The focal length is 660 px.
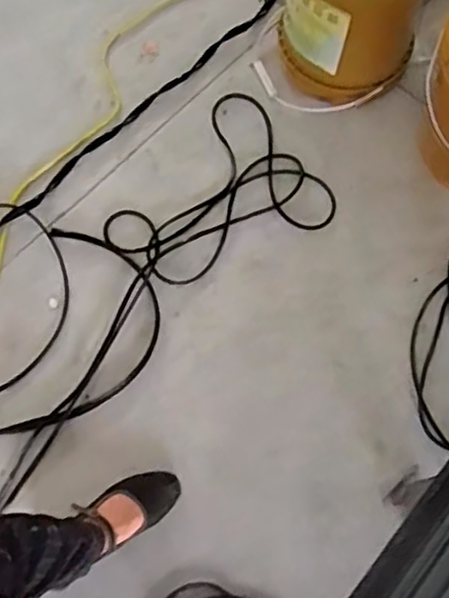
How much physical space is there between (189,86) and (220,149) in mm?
183

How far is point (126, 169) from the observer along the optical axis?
145.7 cm

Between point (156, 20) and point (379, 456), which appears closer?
point (379, 456)

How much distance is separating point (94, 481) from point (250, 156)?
738 millimetres

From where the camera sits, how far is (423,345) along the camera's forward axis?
1304 mm

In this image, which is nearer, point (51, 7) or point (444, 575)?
point (444, 575)

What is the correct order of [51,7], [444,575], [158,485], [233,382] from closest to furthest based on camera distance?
[444,575], [158,485], [233,382], [51,7]

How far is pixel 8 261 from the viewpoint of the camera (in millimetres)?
1395

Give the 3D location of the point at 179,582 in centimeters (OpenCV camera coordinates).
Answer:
(-7.6, 48.7, 118.8)

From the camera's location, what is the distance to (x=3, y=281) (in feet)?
4.531

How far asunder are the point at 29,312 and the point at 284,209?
0.566 m

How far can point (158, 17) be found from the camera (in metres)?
1.571

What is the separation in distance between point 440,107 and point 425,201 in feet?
0.787

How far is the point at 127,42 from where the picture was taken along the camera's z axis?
1.557m

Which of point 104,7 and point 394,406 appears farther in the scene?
point 104,7

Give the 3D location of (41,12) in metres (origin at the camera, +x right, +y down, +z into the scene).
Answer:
(-0.428, -0.669, 1.533)

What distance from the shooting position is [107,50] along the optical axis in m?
1.543

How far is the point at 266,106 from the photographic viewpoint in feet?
4.885

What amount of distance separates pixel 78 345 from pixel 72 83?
0.615 meters

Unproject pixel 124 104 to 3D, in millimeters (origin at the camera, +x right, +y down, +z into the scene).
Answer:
(-228, -445, 1503)

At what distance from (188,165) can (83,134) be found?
0.248m

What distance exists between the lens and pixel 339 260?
137.4 cm

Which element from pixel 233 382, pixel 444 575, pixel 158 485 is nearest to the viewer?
pixel 444 575
